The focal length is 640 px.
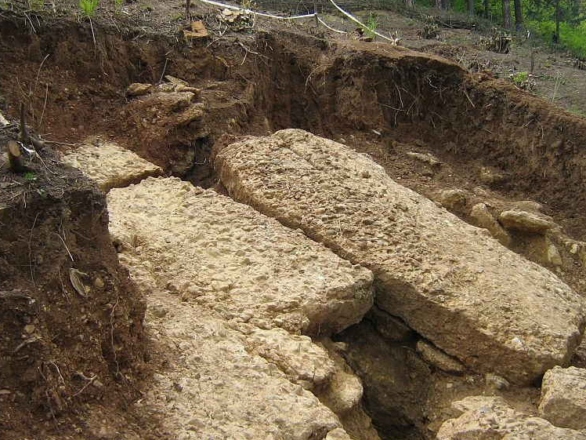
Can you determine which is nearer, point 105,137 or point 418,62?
point 105,137

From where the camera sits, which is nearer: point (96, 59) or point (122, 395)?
point (122, 395)

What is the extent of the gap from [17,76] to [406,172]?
3129mm

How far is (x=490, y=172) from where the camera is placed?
5.60m

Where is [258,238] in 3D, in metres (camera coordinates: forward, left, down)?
(3.51, 0.19, 0.10)

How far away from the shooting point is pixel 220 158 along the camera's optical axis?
4366mm

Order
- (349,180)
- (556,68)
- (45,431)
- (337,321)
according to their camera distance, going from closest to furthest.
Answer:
1. (45,431)
2. (337,321)
3. (349,180)
4. (556,68)

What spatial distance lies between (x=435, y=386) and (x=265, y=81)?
3325 millimetres

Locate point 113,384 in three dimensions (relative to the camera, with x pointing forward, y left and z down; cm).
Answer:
(241, 68, 63)

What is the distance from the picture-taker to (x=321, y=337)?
3189mm

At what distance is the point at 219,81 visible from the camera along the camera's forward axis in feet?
17.7

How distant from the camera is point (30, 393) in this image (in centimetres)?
212

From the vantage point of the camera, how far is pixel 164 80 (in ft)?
17.4

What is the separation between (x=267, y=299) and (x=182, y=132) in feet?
7.09

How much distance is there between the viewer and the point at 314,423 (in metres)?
2.46

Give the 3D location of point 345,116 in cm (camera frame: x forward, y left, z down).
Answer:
(575, -47, -93)

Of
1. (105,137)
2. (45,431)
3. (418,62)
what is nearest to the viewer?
(45,431)

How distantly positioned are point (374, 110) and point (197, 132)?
5.75 feet

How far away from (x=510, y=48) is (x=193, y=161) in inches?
228

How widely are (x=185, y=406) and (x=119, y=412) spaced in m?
0.25

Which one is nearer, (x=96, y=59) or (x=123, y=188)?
(x=123, y=188)

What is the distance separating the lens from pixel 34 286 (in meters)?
2.22

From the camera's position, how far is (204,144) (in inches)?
194
